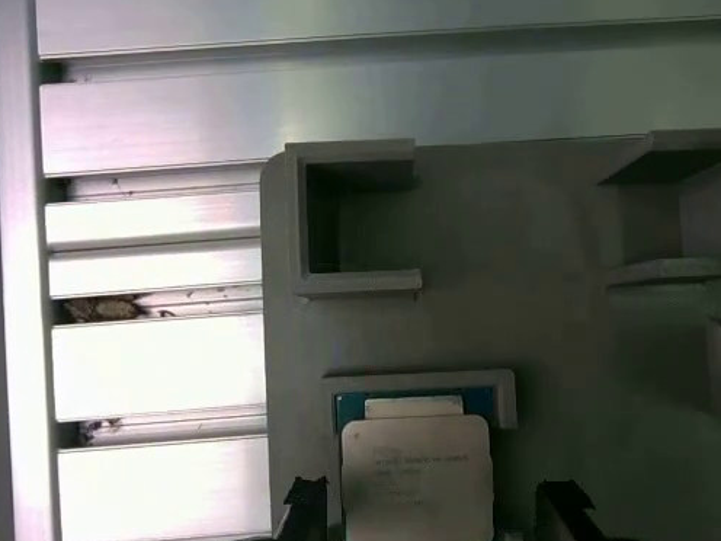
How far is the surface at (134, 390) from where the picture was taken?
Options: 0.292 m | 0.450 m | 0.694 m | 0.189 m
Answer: 0.189 m
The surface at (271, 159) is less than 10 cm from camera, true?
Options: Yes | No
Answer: No
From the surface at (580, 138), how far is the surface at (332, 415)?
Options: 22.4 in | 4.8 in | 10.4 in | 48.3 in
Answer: 4.8 in
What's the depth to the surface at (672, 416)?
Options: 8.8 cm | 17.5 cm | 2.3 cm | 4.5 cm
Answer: 17.5 cm
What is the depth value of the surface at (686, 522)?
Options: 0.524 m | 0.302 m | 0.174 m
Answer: 0.174 m
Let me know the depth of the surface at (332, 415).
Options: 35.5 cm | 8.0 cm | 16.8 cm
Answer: 16.8 cm
